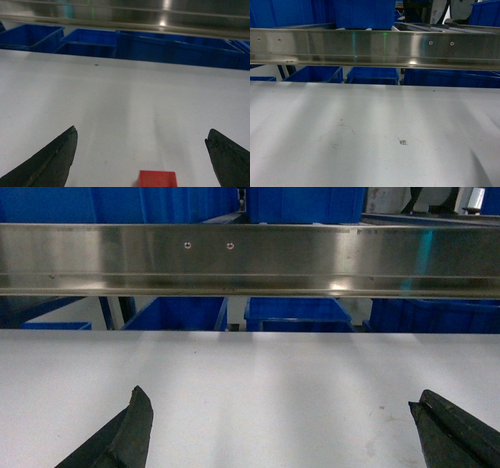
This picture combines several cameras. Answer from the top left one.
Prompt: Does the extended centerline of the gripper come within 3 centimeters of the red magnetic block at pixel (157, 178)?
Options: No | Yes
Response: No

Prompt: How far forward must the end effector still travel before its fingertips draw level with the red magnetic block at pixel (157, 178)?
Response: 0.8 centimeters

